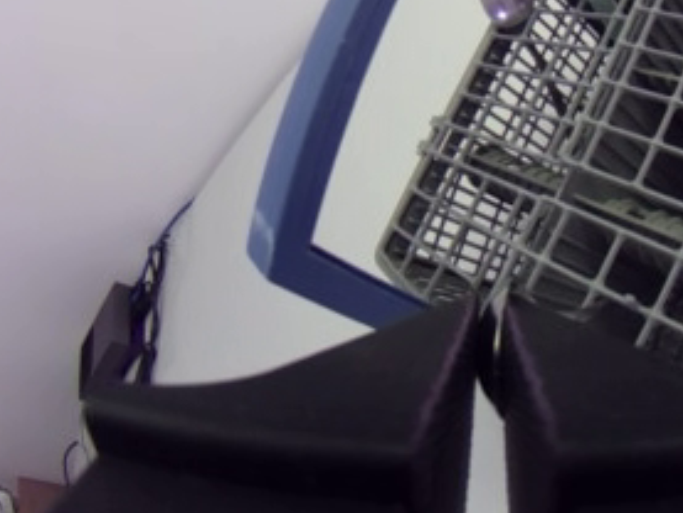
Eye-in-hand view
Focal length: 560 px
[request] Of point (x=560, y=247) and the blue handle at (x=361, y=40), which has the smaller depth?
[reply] The blue handle at (x=361, y=40).
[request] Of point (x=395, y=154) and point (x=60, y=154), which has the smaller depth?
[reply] Point (x=395, y=154).
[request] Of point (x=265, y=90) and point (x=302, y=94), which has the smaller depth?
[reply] Point (x=302, y=94).
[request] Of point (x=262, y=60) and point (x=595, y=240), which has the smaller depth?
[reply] Point (x=595, y=240).
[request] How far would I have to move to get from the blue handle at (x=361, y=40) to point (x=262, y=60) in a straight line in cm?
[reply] 59.5 cm.
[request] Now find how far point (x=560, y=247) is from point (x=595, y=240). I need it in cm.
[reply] 1.1 cm.
